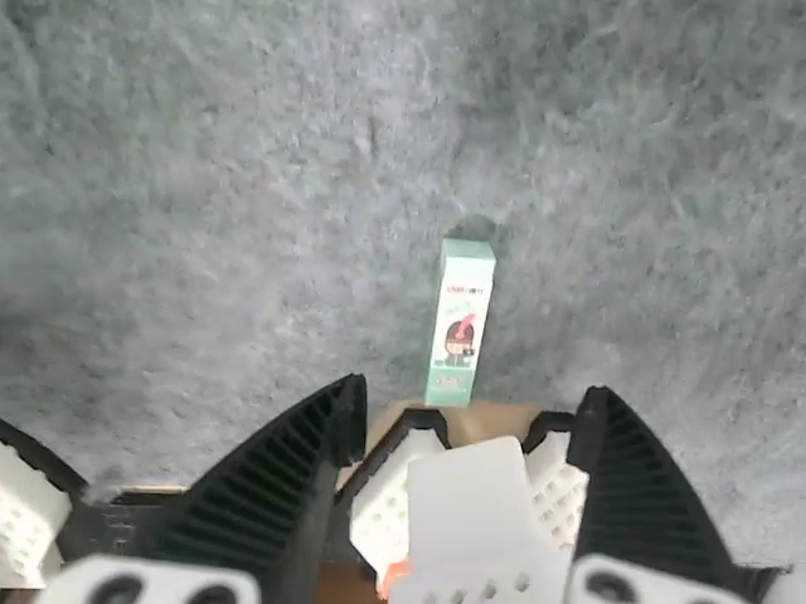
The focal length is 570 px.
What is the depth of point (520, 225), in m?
0.187
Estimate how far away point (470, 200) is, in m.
0.182
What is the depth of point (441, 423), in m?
0.227
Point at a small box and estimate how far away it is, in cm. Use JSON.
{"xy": [469, 261], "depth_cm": 18.1}
